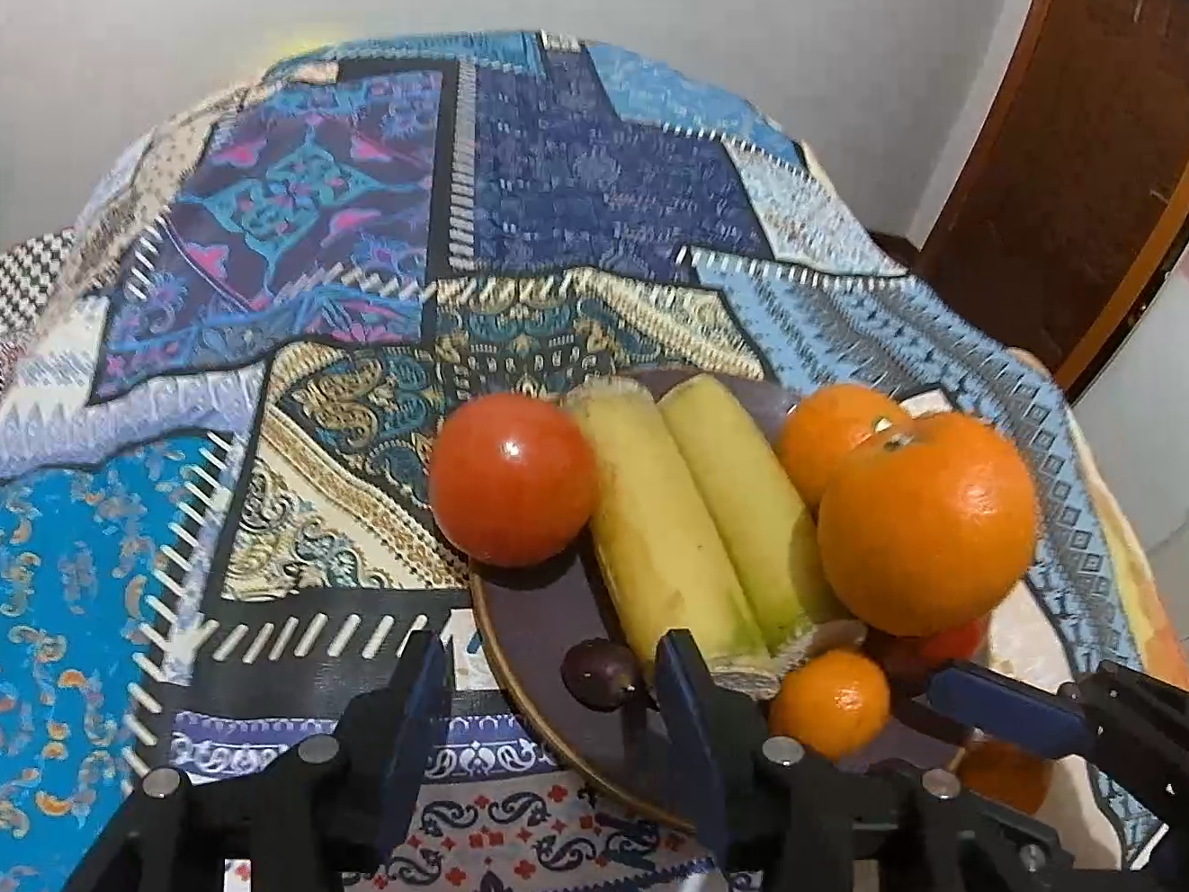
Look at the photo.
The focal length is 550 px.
Could you tell me the width of the tomato, in cm? Number only.
4.5
Of the small dark fruit and the big orange @ column 926, row 520, which lies nearer to the camera?
big orange
How far apart, point to point, are the small orange @ column 830, row 706 and the plate @ column 524, row 627, in cm? Number only.
8.4
